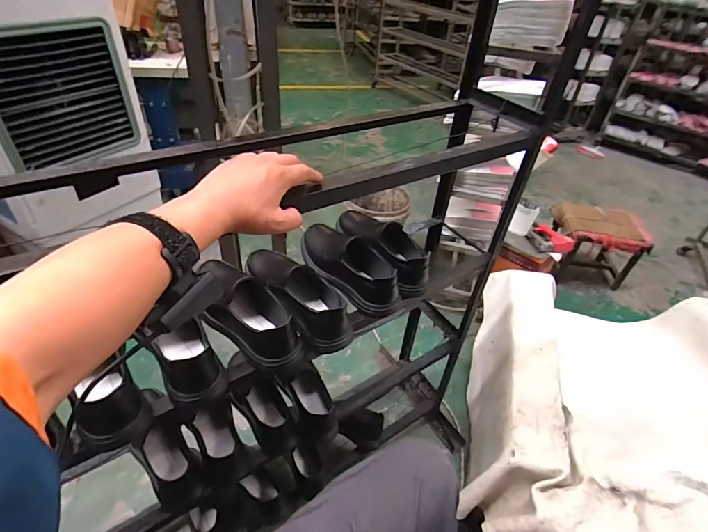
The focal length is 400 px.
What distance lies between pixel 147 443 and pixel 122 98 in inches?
57.45

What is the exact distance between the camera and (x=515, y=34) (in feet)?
3.87

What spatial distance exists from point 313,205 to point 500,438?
83.6 centimetres

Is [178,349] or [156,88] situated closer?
[178,349]

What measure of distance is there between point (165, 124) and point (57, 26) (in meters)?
0.59

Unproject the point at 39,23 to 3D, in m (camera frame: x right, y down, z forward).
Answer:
(-1.065, -0.822, 1.357)

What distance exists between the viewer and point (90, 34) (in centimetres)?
149.6

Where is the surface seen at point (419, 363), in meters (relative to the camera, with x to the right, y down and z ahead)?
(0.172, 0.256, 1.049)

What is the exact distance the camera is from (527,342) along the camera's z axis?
1.19 metres

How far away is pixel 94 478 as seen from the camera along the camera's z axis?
1140 millimetres

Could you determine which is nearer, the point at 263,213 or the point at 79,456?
the point at 263,213

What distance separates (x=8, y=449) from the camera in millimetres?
169

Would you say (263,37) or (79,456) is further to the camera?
(263,37)

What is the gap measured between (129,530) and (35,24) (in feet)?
5.18

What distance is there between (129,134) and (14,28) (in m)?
0.49

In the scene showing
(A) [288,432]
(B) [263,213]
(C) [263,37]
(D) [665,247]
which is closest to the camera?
(B) [263,213]

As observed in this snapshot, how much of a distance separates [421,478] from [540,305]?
3.482 feet

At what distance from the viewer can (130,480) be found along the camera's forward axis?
3.764 feet

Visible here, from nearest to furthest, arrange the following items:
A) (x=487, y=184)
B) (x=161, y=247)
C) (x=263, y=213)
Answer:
(x=161, y=247) → (x=263, y=213) → (x=487, y=184)

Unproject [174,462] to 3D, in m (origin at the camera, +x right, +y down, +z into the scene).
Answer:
(-0.357, 0.390, 0.797)

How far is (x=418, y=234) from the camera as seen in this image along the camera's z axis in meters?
1.08

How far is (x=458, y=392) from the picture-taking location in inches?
57.50

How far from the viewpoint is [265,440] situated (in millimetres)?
839
